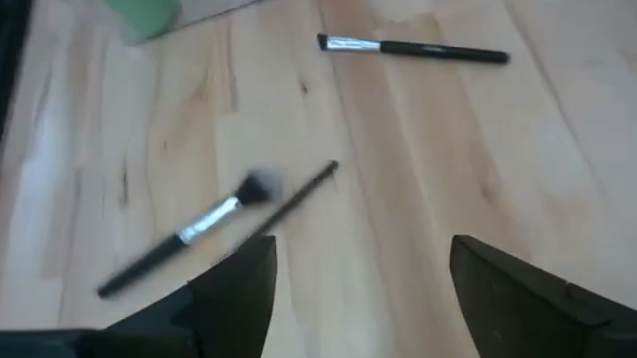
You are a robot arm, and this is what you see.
1. Please verify whether the lens is less than 3 in from the spot at 434,244.
no
2. Please verify whether the lens is less than 4.8 in from the spot at 413,100.
no
3. Please verify whether the lens is less than 6 in from the spot at 131,0.
no
4. Please verify whether the lens is less than 10 in from the spot at 320,285.
yes
